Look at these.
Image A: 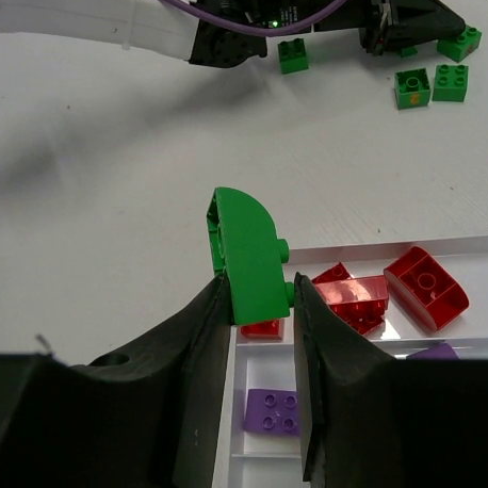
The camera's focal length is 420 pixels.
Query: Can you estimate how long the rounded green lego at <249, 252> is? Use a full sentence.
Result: Taking its longest dimension, the rounded green lego at <249, 252> measures about 4.6 cm.
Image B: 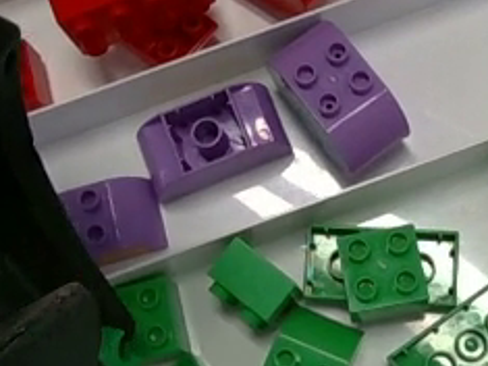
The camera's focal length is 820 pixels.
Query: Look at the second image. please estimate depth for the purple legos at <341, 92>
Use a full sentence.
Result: Looking through the camera, the purple legos at <341, 92> is about 33.2 cm away.
